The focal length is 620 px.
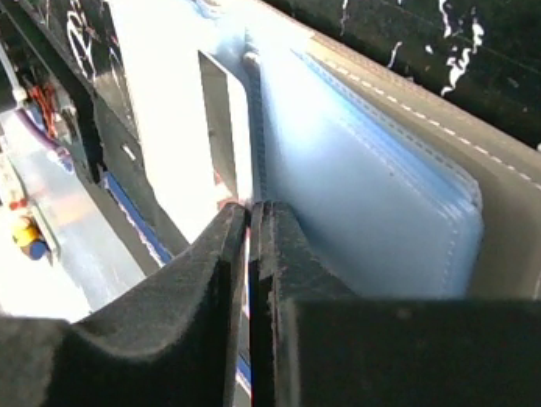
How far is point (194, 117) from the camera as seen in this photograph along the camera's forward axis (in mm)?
161

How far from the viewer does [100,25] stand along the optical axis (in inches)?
8.92

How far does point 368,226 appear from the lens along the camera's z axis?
113mm

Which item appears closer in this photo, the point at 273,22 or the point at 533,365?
the point at 533,365

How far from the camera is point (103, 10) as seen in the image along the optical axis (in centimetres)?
21.5

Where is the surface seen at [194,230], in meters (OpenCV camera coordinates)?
(-0.025, 0.008, 0.204)

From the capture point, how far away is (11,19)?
33.8cm

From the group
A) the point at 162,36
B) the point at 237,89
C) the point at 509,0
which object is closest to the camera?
the point at 509,0

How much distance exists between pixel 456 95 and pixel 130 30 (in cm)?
11.1

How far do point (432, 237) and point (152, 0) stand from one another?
0.095 m

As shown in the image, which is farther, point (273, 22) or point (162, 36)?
point (162, 36)

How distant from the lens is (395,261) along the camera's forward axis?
0.361 ft

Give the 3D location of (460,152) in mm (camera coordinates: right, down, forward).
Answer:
(29, -8, 93)

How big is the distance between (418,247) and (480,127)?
2.3 centimetres

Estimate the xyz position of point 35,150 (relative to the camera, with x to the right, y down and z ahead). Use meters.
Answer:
(-0.204, -0.047, 0.534)

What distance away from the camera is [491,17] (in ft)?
0.267

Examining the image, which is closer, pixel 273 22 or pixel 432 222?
pixel 432 222

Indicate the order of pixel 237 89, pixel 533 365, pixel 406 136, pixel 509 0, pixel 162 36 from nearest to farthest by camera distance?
pixel 533 365 < pixel 509 0 < pixel 406 136 < pixel 237 89 < pixel 162 36

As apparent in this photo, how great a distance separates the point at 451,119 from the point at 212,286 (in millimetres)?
44

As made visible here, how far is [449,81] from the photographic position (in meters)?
0.093

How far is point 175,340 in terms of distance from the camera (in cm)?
6.4

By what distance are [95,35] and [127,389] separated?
213 mm

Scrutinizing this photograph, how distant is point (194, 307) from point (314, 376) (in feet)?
0.151
